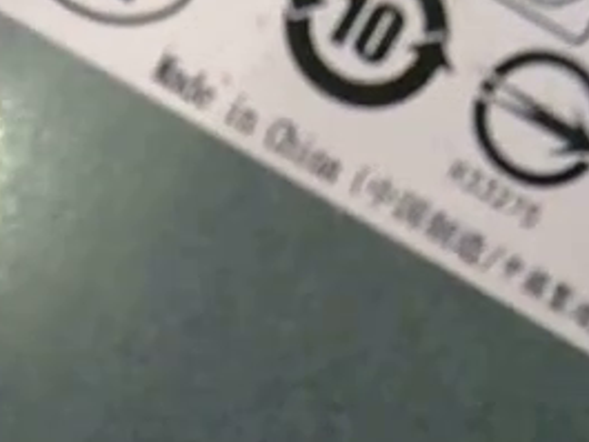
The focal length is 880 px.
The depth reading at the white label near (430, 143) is 3.8 cm.
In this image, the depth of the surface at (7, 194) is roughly 3.6 cm.
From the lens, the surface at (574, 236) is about 3.8 cm away.
